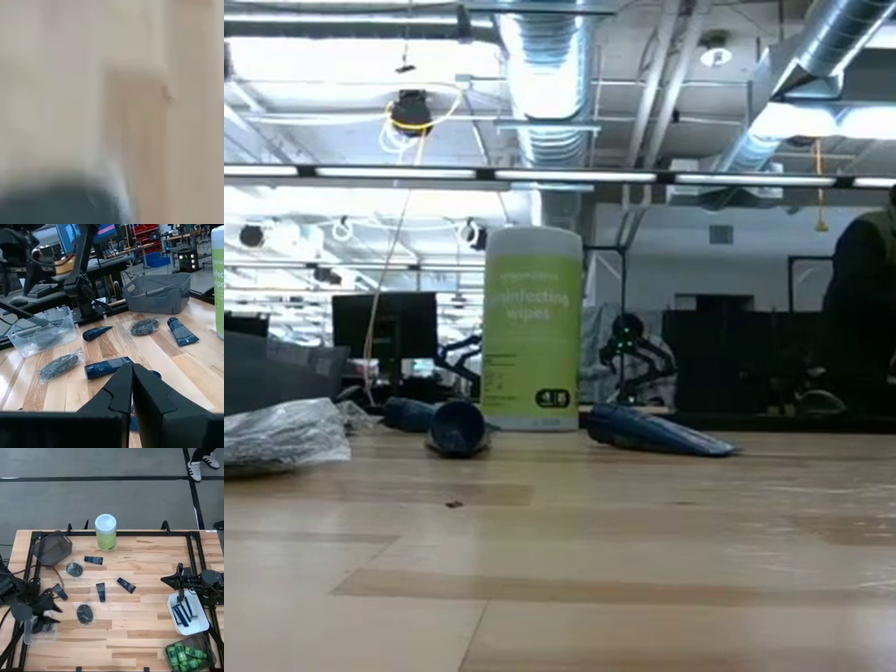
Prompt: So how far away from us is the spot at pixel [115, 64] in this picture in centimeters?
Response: about 38.8 centimetres

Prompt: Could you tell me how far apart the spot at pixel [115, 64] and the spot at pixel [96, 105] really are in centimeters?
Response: about 4.0 centimetres

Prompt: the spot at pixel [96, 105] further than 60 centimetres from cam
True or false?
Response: false

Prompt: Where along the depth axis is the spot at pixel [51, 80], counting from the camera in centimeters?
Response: about 37.6 centimetres

